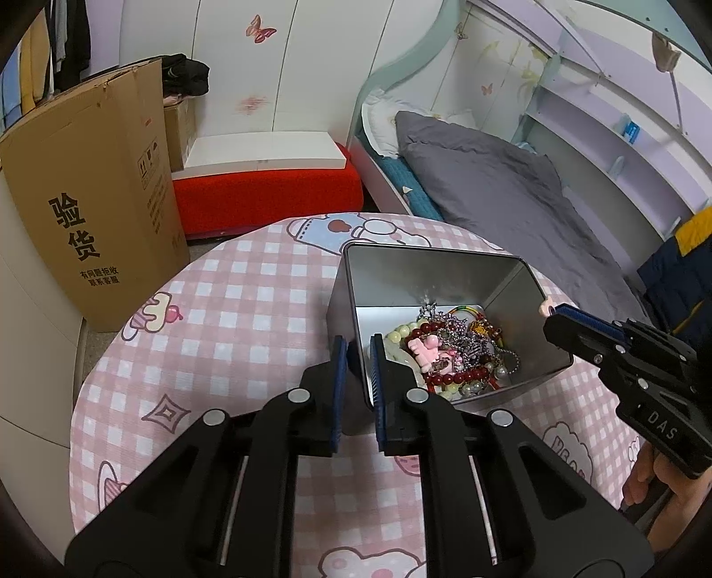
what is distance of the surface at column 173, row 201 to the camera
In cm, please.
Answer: I'd estimate 75.4 centimeters.
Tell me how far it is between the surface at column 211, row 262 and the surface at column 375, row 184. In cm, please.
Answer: About 94.8 centimeters, straight-line.
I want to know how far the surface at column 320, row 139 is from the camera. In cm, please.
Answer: I'd say 111.1 centimeters.
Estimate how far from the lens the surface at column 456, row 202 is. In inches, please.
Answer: Looks like 31.4 inches.
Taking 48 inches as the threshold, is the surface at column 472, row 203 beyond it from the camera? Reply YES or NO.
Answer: NO
